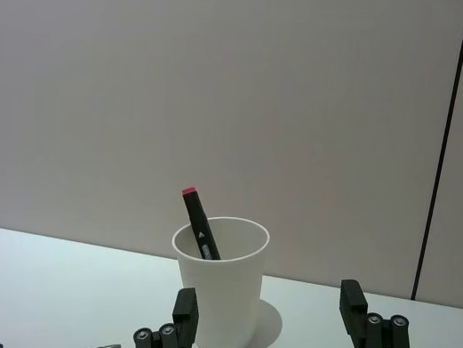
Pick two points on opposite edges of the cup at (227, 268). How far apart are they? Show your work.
Real size ≈ 12.7 cm
Endpoints: (215, 217), (246, 345)
Size in pixels = √((246 − 215)² + (345 − 217)²) = 132 px
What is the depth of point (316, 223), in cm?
41.8
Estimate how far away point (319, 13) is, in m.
0.332
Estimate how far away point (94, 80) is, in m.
0.432
